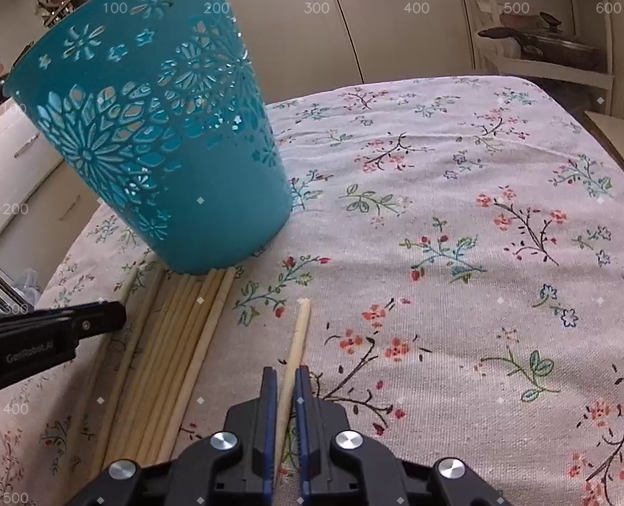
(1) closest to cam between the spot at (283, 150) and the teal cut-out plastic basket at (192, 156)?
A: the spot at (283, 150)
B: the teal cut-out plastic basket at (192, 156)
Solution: B
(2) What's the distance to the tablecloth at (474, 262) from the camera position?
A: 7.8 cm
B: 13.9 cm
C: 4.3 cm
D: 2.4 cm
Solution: B
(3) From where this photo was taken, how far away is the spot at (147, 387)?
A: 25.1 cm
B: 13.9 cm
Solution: B
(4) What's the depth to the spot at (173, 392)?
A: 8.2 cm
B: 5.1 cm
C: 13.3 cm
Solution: C
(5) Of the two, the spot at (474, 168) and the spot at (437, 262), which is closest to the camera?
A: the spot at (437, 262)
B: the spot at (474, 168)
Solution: A
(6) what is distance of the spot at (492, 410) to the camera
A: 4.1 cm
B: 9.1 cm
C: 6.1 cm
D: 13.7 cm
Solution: B
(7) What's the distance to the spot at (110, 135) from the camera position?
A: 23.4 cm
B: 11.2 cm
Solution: B
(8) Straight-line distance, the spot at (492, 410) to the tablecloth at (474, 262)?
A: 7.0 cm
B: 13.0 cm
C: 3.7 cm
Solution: A
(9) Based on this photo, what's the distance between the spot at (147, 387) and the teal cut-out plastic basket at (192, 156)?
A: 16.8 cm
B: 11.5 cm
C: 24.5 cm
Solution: B
